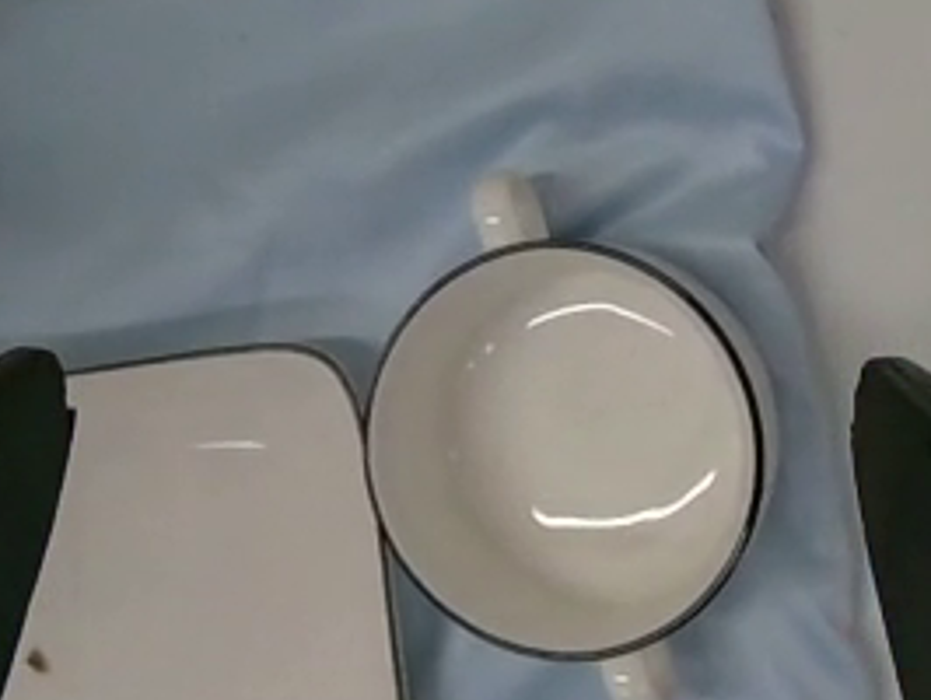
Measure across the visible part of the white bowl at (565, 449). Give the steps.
True span ≈ 10.7 cm
Edge pixels: (567, 243), (567, 659)
Span in pixels = 659 − 243 = 416 px
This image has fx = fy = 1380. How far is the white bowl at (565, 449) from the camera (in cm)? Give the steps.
Depth = focal length × true span ÷ span in pixels = 1380 × 10.7 ÷ 416 = 35.5 cm
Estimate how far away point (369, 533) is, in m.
0.39
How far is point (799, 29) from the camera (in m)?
0.39
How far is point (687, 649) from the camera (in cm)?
38.5
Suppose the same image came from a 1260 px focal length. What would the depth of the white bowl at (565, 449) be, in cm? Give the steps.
Depth = focal length × true span ÷ span in pixels = 1260 × 10.7 ÷ 416 = 32.4 cm
